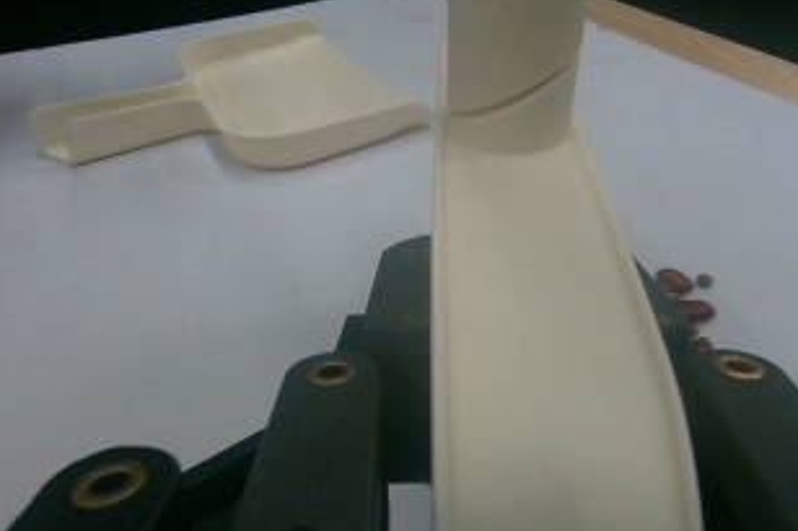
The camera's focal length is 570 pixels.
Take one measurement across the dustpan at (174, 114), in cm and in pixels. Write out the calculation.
True span ≈ 18.5 cm
Edges: (36, 138), (373, 80)
Span in pixels = √((373 − 36)² + (138 − 80)²) = 342 px
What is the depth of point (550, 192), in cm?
9.7
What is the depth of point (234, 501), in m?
0.071
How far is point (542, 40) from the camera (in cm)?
9.8
